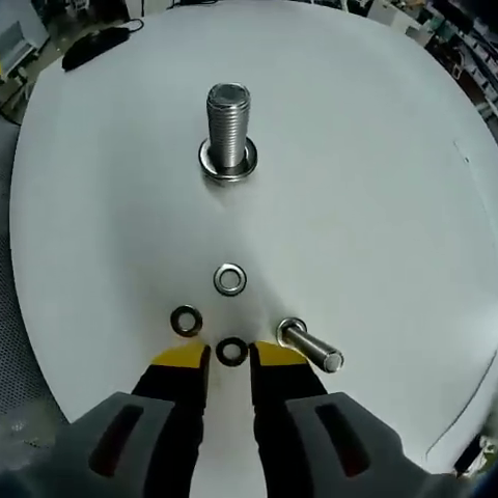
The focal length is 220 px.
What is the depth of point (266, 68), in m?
0.162
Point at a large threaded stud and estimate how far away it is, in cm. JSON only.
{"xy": [228, 133], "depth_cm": 9.4}
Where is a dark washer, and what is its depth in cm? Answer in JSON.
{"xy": [231, 351], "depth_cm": 12.2}
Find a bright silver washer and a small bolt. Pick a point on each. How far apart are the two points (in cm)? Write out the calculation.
Bright silver washer: at (230, 279), depth ≈ 13.0 cm
Small bolt: at (310, 347), depth ≈ 8.4 cm
Difference across the image ≈ 4.2 cm
Depth difference = 13.0 - 8.4 = 4.6 cm
Straight-line distance = √(difference across the image² + depth difference²) = √(4.2² + 4.6²) = 6.2 cm
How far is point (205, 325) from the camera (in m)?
0.125
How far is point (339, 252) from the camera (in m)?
0.131
